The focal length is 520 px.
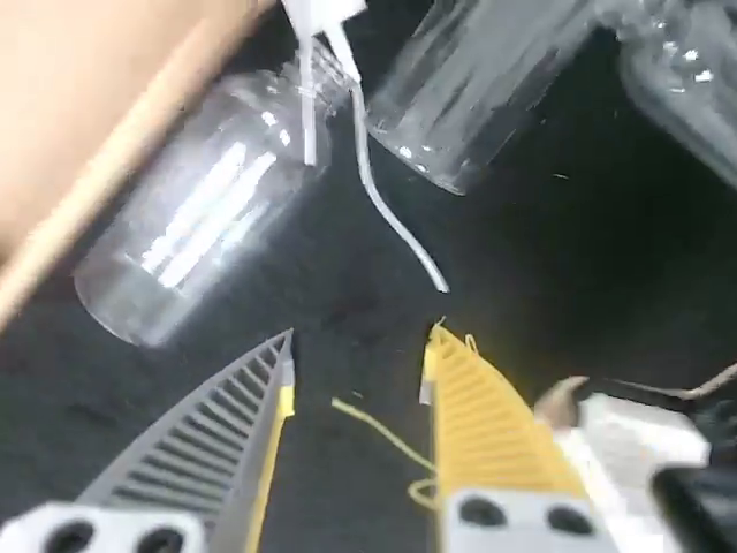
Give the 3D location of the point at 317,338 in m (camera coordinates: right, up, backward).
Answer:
(-0.025, -0.028, -0.249)

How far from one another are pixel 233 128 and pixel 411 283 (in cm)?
10.2

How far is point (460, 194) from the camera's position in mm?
225

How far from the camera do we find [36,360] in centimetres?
26.2

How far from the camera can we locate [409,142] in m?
0.216

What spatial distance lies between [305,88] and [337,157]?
2.9cm

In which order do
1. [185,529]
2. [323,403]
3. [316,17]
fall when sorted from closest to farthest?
[185,529] < [316,17] < [323,403]

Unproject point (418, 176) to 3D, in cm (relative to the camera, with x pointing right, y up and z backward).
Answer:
(2.1, 4.3, -22.2)

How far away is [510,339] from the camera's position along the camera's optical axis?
251 millimetres

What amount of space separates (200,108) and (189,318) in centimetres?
9.6

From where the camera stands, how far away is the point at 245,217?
0.228m

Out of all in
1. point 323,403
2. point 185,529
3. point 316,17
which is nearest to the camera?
point 185,529

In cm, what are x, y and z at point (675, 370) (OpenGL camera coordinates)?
(15.2, -4.5, -25.9)

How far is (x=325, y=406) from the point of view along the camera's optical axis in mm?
263

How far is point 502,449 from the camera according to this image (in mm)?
95

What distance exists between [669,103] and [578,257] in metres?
0.072

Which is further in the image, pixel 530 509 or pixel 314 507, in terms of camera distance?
pixel 314 507

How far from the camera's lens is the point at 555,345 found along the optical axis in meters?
0.252

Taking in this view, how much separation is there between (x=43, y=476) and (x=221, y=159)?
0.213 metres

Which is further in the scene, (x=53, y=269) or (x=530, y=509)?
(x=53, y=269)

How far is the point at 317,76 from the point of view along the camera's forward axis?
20.5 centimetres

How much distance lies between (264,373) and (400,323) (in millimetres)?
133
